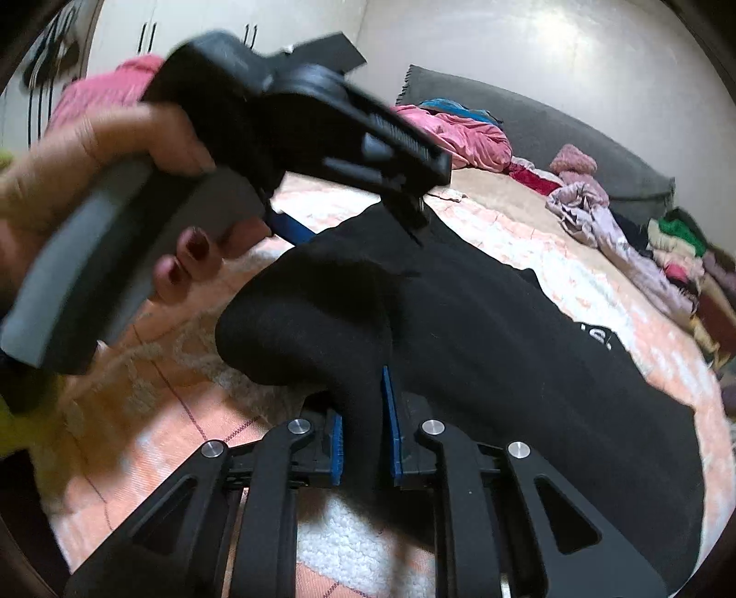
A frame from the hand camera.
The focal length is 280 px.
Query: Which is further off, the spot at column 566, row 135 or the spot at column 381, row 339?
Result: I think the spot at column 566, row 135.
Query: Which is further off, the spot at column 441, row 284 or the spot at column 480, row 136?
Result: I think the spot at column 480, row 136.
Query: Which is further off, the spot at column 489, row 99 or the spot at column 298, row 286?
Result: I think the spot at column 489, row 99.
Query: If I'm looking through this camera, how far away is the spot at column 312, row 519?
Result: Depth: 9 cm.
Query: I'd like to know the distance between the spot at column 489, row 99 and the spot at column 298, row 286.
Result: It comes to 219 cm.
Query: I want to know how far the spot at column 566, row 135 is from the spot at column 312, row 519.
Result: About 215 cm apart.
